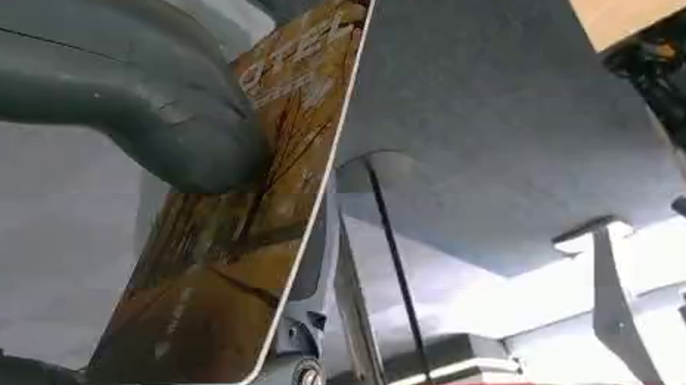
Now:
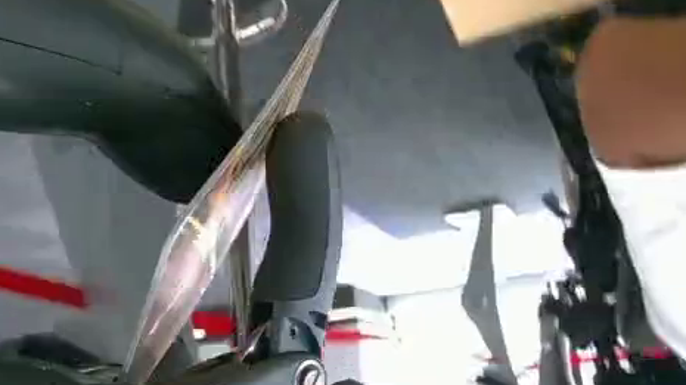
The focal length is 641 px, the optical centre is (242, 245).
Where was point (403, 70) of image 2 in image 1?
[485, 103]
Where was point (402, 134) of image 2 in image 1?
[494, 169]
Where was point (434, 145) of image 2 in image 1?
[531, 172]
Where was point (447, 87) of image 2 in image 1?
[535, 111]
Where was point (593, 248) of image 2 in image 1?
out of view
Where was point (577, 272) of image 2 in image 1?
out of view
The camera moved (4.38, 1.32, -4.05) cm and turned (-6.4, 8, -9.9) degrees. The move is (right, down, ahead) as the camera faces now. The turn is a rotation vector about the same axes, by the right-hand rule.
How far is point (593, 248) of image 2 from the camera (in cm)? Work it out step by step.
Same point in image 1: out of view, so can't triangulate
Estimated depth: about 183.4 cm
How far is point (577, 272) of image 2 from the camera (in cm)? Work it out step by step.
Same point in image 1: out of view, so can't triangulate
Estimated depth: about 188.5 cm
